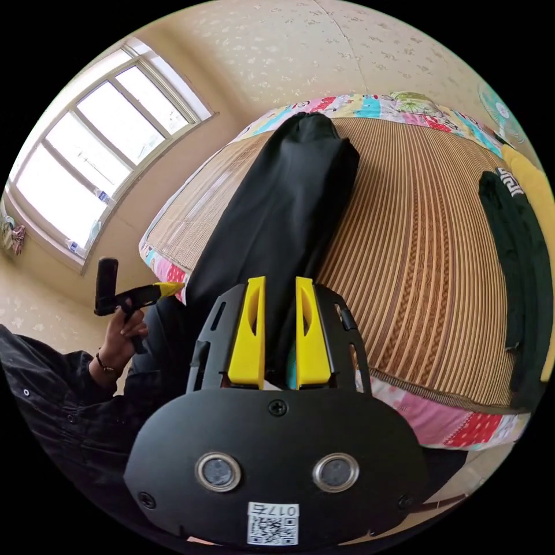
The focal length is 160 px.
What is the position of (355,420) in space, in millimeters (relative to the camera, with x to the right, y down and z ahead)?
(26, 46, 38)

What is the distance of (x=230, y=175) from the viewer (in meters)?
0.517

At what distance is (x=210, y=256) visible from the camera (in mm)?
286

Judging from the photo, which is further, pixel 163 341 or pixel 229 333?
pixel 163 341

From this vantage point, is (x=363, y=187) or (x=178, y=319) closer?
(x=363, y=187)

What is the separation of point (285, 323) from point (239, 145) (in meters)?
1.016

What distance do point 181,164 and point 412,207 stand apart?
1599 millimetres

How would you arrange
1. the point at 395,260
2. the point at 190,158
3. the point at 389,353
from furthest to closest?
1. the point at 190,158
2. the point at 395,260
3. the point at 389,353

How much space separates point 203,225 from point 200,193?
0.906 feet

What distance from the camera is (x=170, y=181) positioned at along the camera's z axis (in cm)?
99.9

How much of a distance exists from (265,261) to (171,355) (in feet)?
1.060

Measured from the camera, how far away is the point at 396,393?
0.115 m

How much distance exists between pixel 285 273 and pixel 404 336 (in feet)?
0.530

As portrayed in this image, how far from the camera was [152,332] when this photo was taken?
0.320 m

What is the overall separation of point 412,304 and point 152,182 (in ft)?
5.298

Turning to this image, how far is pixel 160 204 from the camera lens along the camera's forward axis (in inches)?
39.86

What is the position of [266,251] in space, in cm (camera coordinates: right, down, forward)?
(-1.6, -4.7, 23.4)

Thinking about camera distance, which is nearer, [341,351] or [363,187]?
[341,351]

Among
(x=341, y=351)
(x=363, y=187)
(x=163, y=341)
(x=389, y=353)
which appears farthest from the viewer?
(x=163, y=341)

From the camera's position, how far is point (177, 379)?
0.961ft

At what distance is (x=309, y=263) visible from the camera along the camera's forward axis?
0.673 feet

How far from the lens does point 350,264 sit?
20.0 cm

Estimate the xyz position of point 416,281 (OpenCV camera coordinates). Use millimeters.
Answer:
(168, -3, 152)
